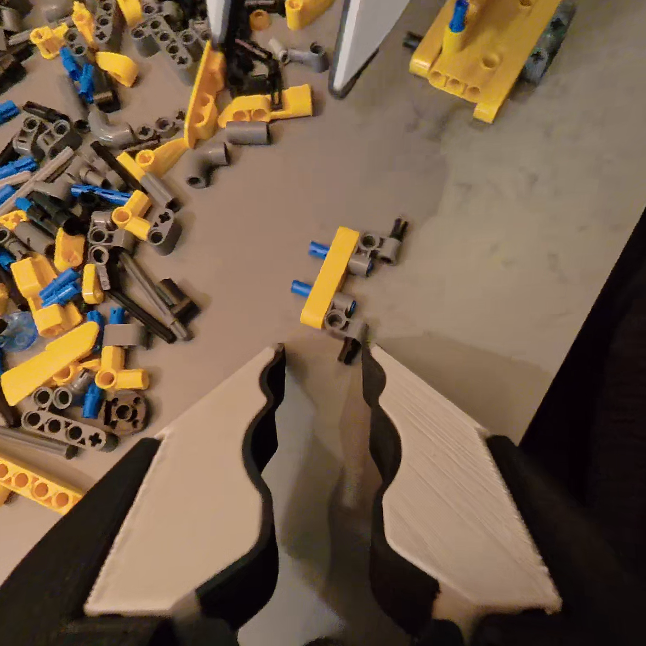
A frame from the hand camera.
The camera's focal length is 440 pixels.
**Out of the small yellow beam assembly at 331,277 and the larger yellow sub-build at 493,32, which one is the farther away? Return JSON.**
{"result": "larger yellow sub-build"}

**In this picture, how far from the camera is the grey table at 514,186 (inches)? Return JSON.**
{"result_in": 7}

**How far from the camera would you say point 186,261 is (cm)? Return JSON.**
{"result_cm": 18}

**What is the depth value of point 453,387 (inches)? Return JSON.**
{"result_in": 6}

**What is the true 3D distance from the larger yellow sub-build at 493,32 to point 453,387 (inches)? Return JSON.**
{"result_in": 6}

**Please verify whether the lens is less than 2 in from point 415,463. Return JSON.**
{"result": false}

